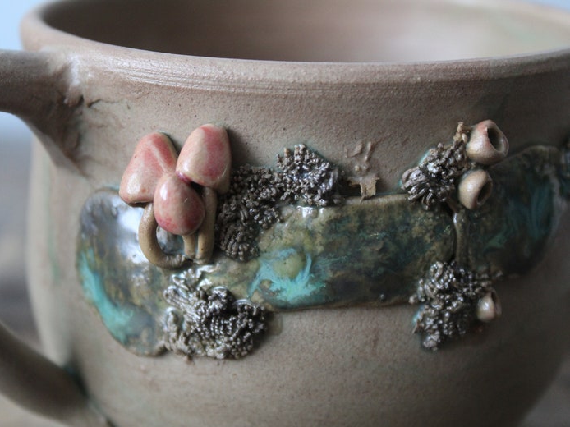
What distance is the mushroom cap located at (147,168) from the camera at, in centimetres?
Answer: Approx. 19.9 centimetres
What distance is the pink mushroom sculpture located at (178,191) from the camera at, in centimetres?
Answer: Approx. 19.4 centimetres
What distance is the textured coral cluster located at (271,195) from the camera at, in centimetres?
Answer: Approx. 20.0 centimetres
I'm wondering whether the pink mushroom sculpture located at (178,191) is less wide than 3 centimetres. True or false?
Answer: True
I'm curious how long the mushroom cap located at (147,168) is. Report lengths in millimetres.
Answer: Approx. 13 millimetres
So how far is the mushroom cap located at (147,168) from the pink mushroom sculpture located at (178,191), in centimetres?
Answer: Approx. 0.9 centimetres
